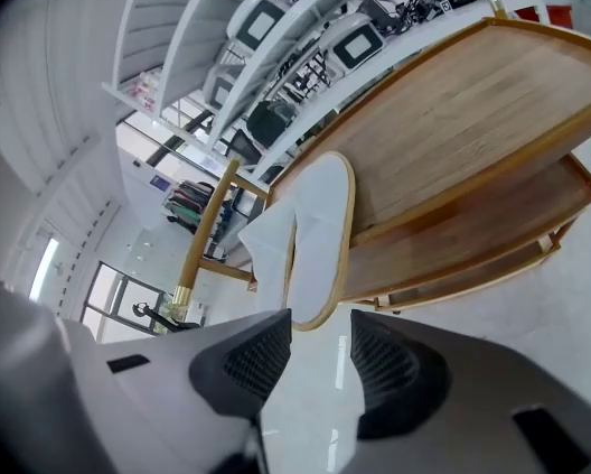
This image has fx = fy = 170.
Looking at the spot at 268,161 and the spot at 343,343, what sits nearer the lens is the spot at 343,343.
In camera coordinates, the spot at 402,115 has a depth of 16.8 cm.
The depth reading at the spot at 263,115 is 98.4 cm.
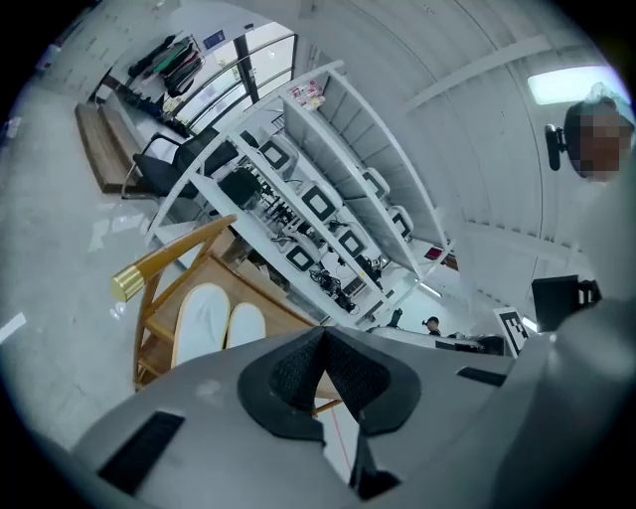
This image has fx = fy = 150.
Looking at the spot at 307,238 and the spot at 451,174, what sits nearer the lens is the spot at 307,238.
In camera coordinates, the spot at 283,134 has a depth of 123.6 cm.
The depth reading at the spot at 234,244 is 96.5 cm.
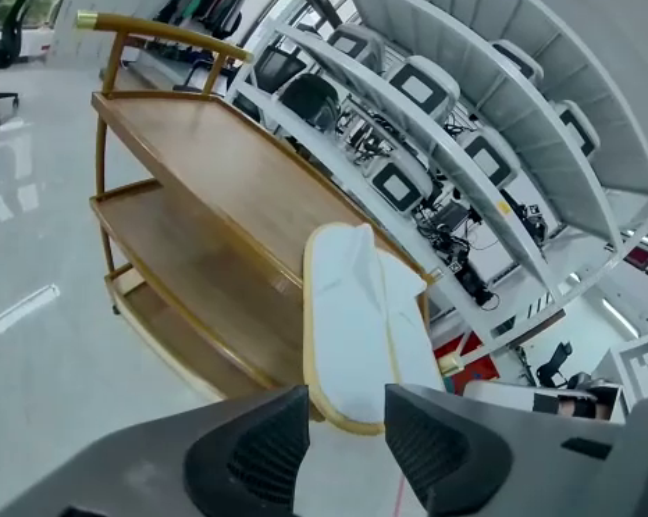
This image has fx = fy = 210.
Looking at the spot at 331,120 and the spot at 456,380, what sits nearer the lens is the spot at 456,380.
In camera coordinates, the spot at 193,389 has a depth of 55.3 cm.
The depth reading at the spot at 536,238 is 73.4 cm.
